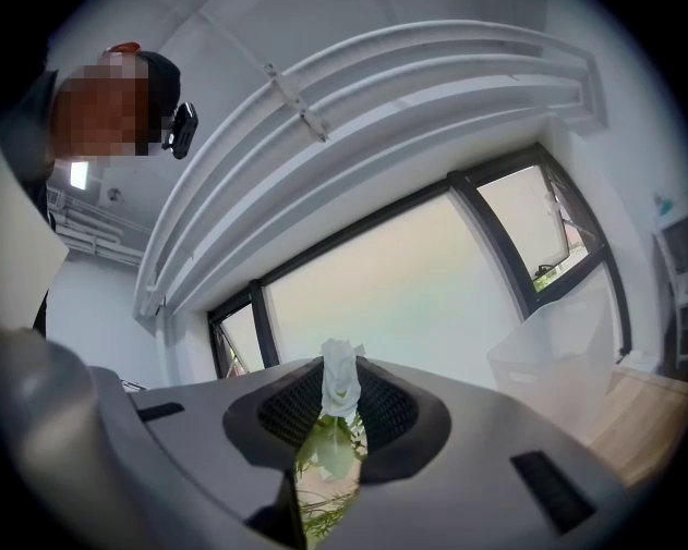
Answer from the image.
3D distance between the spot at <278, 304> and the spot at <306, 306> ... 10.8 inches
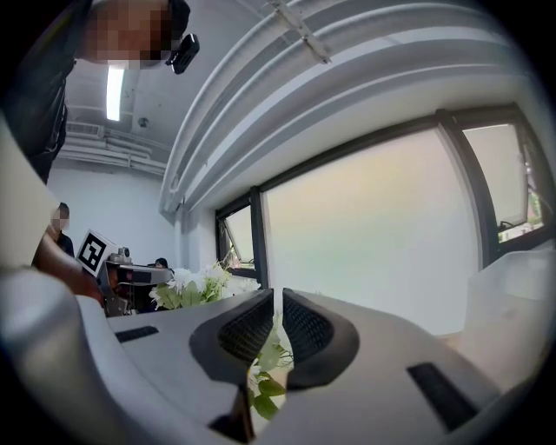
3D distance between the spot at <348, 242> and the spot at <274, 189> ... 31.6 inches
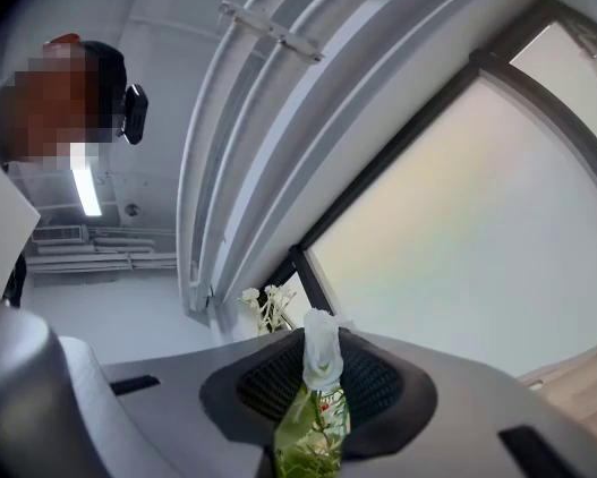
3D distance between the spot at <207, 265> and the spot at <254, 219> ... 24.8 inches
